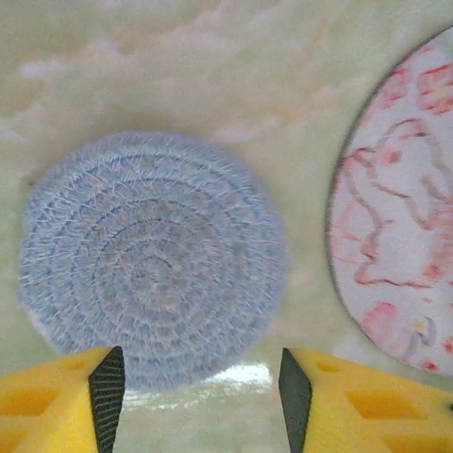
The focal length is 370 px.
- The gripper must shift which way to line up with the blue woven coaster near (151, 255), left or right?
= left
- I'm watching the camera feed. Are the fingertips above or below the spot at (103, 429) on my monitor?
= above
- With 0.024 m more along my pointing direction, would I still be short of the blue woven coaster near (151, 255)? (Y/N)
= Y
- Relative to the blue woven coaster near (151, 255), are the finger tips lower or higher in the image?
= lower
